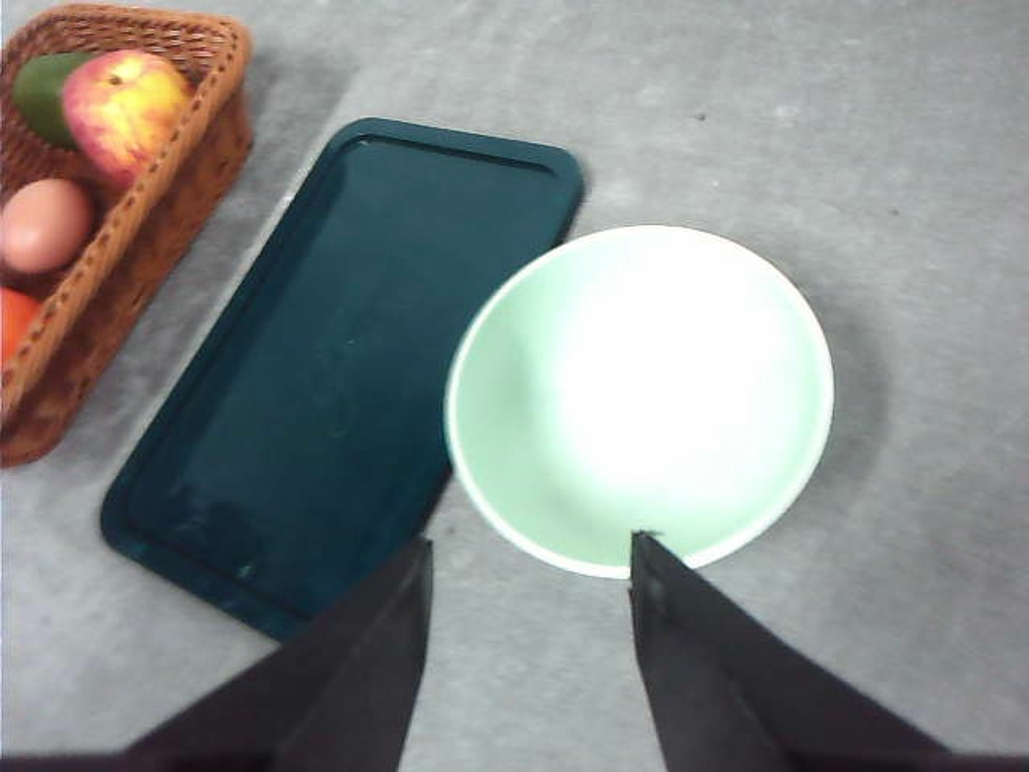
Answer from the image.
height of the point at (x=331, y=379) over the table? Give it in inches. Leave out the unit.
0.0

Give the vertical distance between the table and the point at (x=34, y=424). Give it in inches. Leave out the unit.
0.9

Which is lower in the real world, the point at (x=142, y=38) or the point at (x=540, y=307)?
point at (x=540, y=307)

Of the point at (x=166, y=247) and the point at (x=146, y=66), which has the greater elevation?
point at (x=146, y=66)

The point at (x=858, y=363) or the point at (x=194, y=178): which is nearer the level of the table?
point at (x=858, y=363)

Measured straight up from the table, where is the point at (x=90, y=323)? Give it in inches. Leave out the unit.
1.2

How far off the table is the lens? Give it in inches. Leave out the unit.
11.5

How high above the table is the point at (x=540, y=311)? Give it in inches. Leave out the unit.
1.1

